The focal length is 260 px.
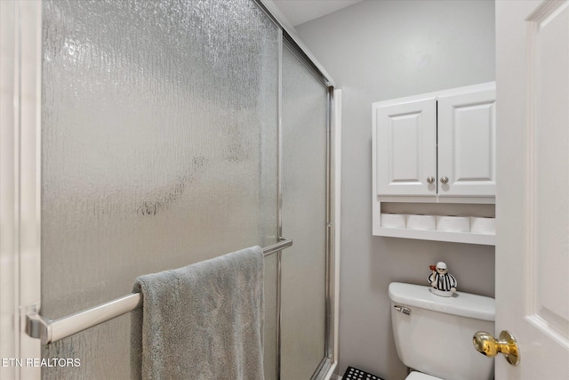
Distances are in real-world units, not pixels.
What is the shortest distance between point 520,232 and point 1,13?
952 mm

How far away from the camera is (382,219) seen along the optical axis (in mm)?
1358

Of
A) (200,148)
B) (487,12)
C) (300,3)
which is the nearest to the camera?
(200,148)

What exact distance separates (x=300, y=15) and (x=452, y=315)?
1.81m

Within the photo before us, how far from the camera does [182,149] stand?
2.09 feet

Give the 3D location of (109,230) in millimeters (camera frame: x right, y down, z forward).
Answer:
(-330, 77, 496)

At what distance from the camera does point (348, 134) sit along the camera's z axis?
1.55 m

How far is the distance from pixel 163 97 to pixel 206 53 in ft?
0.66

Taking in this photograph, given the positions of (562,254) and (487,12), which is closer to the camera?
(562,254)

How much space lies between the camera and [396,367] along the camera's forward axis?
1393 mm

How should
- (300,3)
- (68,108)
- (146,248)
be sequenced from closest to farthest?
(68,108), (146,248), (300,3)

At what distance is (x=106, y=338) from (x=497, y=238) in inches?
34.3

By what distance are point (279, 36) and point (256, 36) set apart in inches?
5.8

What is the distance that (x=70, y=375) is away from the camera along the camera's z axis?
0.43 m

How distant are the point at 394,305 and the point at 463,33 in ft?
4.47

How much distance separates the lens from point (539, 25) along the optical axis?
51cm

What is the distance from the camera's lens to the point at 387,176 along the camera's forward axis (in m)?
1.30

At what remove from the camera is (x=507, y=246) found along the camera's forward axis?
587 millimetres

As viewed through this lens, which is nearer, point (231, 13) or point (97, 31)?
point (97, 31)

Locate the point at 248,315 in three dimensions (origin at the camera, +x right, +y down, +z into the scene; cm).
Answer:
(-10, 33, 70)

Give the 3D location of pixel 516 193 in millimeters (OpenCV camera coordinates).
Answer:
(494, 8, 557)

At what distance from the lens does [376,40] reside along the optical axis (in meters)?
1.48

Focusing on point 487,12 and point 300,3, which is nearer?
point 487,12
